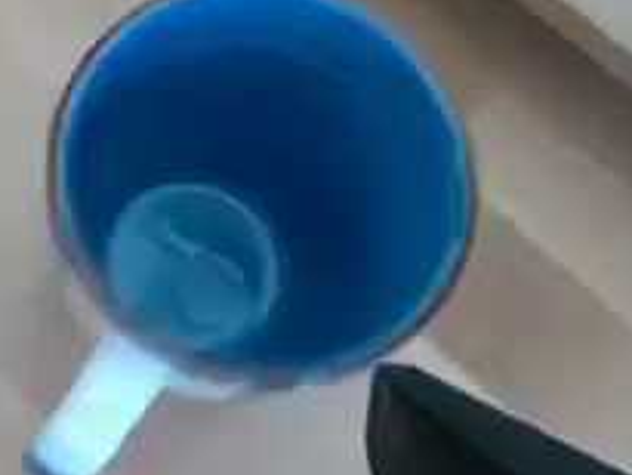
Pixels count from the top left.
From this vantage point, how far off is the spot at <137, 118>?
[A] 137.0 cm
[B] 24.4 cm
[C] 43.3 cm
[D] 77.1 cm
[B] 24.4 cm
the depth at the spot at <627, 350>?
[A] 33.3 cm
[B] 15.7 cm
[C] 7.4 cm
[A] 33.3 cm
Work out how far the spot at <605, 257> is from the spot at <627, 350>.
2.9 cm
hey which is further back, the spot at <192, 192> or the spot at <541, 189>
[A] the spot at <541, 189>
[B] the spot at <192, 192>
[A] the spot at <541, 189>
Quick check: how far is the spot at <621, 322> from the spot at <541, 189>?
[A] 4.7 cm
[B] 2.2 cm
[A] 4.7 cm
Let me know the depth of the spot at <605, 257>.
[A] 34.0 cm
[B] 60.7 cm
[A] 34.0 cm
